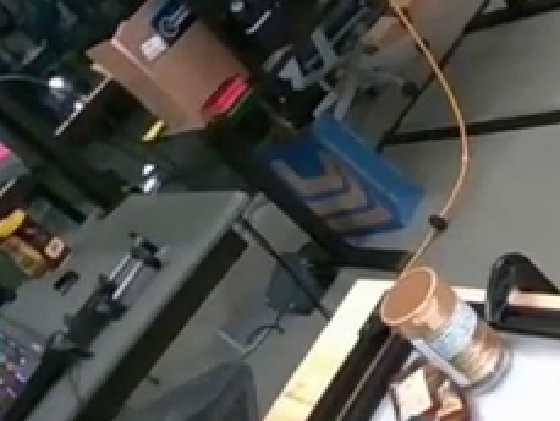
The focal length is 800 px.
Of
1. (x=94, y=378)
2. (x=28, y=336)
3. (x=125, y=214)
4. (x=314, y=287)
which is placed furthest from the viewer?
(x=314, y=287)

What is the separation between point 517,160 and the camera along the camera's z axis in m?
2.778

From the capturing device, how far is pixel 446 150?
10.674ft

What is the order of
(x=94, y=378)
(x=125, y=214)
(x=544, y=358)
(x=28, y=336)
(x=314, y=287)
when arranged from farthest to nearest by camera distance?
(x=314, y=287) > (x=125, y=214) > (x=28, y=336) > (x=94, y=378) > (x=544, y=358)

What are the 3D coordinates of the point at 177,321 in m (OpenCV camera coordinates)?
(-0.122, 0.141, 1.044)

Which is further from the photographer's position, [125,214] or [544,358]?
[125,214]

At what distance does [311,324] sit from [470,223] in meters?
0.706

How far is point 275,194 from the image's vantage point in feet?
9.933

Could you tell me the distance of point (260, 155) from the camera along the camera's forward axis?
3.160 metres

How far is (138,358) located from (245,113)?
1.842m

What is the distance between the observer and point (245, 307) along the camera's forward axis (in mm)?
3443

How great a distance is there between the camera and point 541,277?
74.4 cm

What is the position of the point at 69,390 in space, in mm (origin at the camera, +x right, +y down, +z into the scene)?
(-240, 214, 1009)

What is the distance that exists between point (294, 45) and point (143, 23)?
0.455 meters

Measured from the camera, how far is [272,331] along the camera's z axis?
3.142 metres

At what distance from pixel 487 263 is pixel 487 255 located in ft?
0.142

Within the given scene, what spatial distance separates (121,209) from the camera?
4.733 feet

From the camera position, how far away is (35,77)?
145.50 inches

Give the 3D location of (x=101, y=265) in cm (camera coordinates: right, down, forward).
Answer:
(-25.4, 8.4, 126.8)

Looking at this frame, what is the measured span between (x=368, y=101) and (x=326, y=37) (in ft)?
1.317

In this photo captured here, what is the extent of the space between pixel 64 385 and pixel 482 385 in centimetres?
55.5
